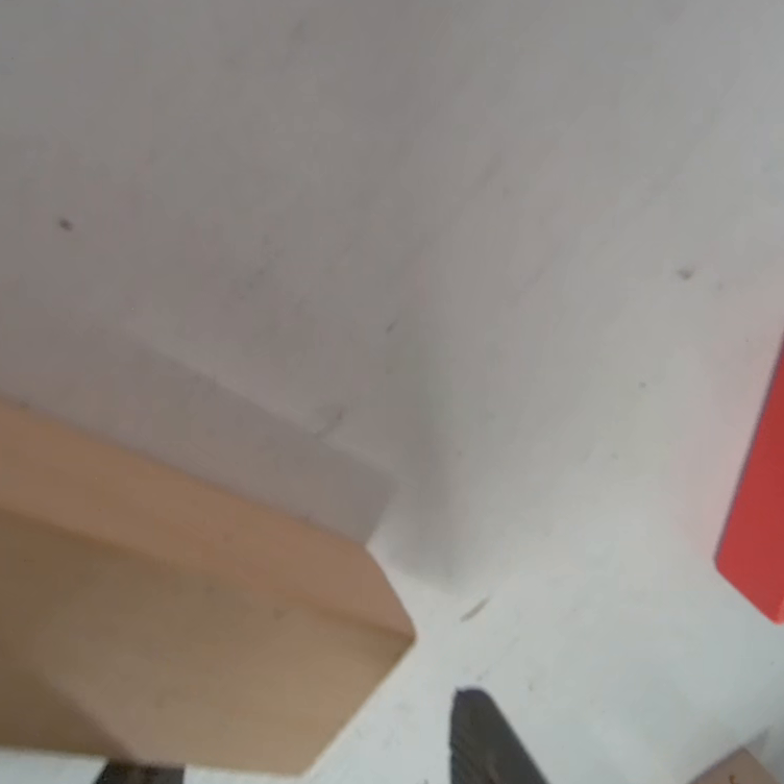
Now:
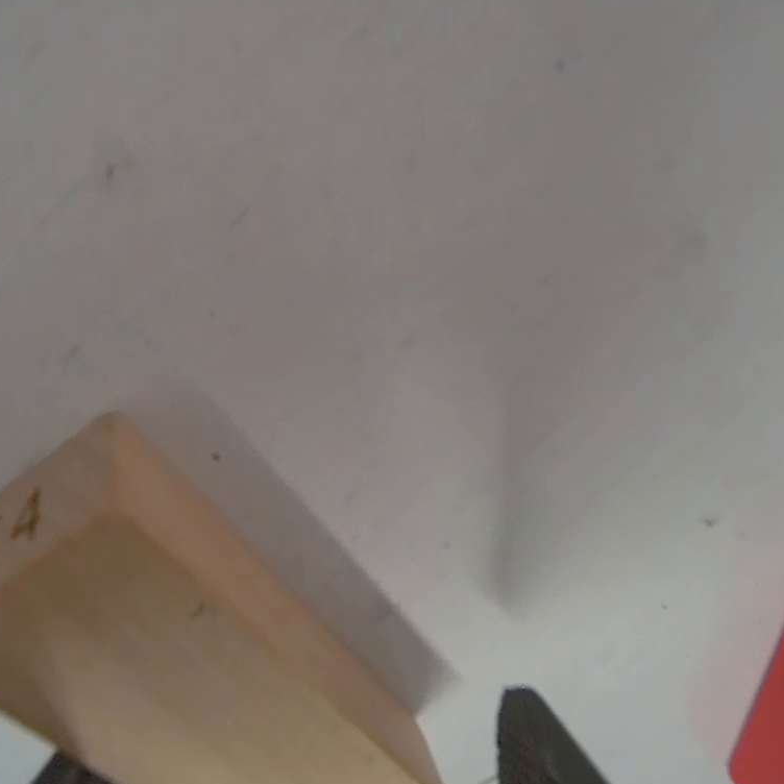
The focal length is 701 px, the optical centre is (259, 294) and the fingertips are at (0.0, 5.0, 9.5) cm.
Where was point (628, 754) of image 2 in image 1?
[612, 563]
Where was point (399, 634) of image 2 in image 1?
[328, 459]
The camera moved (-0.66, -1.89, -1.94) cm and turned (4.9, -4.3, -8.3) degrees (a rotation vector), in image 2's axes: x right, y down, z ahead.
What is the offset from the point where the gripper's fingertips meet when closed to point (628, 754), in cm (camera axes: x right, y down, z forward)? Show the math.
In image 1: (612, 563)
Lens distortion: small, but non-square pixels can throw off triangulation
Depth by eye: about 13.5 cm
Right of the camera: about 7.1 cm
Down from the camera: about 8.3 cm
Offset = (right, down, depth) - fingertips = (7.1, 8.3, 13.5) - (0.0, 5.0, 9.5) = (7.1, 3.3, 4.0) cm
Is that point where the fingertips would close? no
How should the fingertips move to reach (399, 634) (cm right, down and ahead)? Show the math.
In image 1: (328, 459)
Lens distortion: small, but non-square pixels can throw off triangulation
Depth by eye: about 10.1 cm
Right of the camera: about 2.0 cm
Down from the camera: about 4.6 cm
Offset = (right, down, depth) - fingertips = (2.0, 4.6, 10.1) - (0.0, 5.0, 9.5) = (2.0, -0.4, 0.6) cm
Is that point where the fingertips would close? maybe
